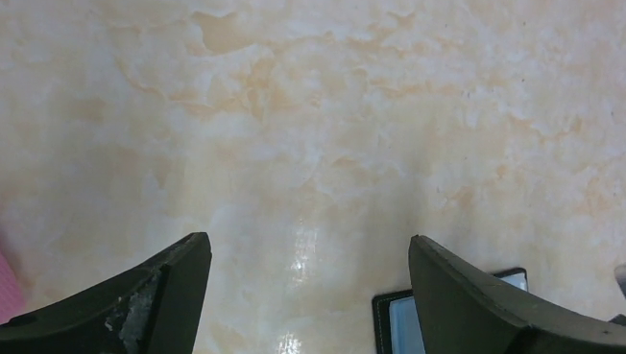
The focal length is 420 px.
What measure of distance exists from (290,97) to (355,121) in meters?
0.054

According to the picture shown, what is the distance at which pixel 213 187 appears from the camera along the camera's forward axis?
26.8 centimetres

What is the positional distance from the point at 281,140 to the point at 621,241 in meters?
0.380

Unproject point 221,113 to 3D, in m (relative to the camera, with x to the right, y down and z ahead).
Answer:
(-0.060, -0.041, 0.274)

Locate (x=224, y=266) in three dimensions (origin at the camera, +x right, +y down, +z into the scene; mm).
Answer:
(-58, 58, 268)

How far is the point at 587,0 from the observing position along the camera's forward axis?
42.8 cm

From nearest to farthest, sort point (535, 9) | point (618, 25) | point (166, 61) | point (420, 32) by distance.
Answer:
point (166, 61)
point (420, 32)
point (535, 9)
point (618, 25)

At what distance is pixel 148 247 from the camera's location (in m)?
0.250

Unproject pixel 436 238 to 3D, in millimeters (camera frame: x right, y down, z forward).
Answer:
(100, 50, 336)

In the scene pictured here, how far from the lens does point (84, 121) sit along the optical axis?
9.50 inches

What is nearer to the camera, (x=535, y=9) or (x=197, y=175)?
(x=197, y=175)

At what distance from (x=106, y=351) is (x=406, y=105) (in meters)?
0.296

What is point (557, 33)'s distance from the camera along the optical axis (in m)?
0.407

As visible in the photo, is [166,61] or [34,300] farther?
[166,61]

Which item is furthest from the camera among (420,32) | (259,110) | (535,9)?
(535,9)

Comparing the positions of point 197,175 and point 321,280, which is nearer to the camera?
point 197,175

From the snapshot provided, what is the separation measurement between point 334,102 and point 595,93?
0.974ft

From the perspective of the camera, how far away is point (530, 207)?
380 millimetres

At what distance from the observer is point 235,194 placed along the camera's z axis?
274 mm

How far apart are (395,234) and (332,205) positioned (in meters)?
0.058

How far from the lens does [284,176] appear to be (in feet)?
0.945

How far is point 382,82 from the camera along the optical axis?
0.325 m

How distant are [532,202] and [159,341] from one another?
1.212 feet
